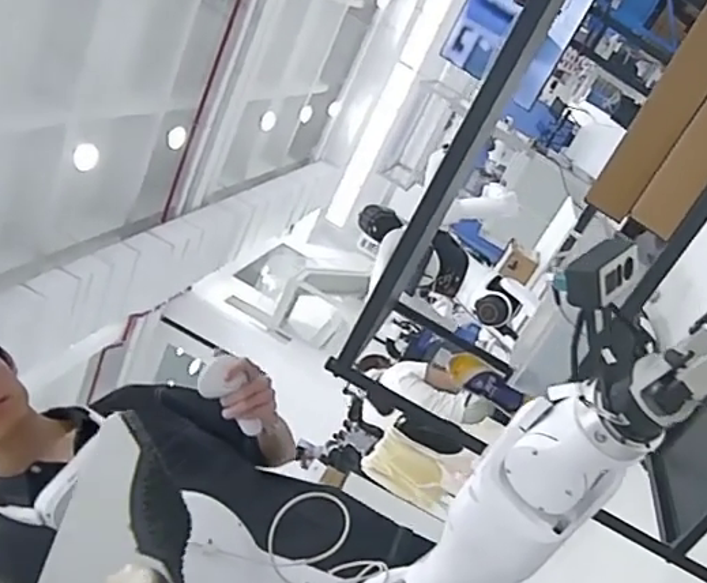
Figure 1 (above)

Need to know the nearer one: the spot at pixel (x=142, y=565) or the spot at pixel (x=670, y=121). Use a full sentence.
Out of the spot at pixel (x=142, y=565) and the spot at pixel (x=670, y=121), closest to the camera is the spot at pixel (x=142, y=565).

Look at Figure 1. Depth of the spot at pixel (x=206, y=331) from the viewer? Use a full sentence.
The spot at pixel (x=206, y=331) appears at a camera distance of 5.174 metres.

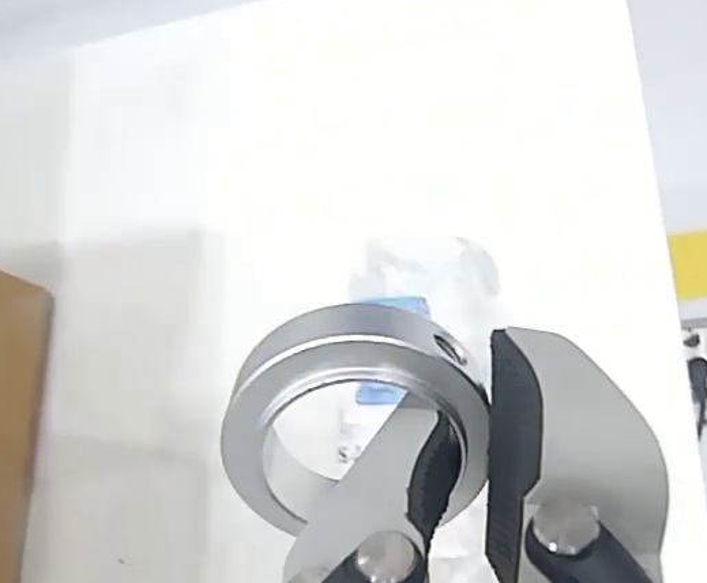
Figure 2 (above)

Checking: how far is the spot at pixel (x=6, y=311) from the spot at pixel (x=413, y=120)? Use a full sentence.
The spot at pixel (x=6, y=311) and the spot at pixel (x=413, y=120) are 0.230 metres apart.

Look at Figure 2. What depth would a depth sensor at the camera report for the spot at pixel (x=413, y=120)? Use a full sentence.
Along the camera's viewing axis, the spot at pixel (x=413, y=120) is 0.354 metres out.

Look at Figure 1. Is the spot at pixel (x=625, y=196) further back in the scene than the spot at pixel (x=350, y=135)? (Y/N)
N

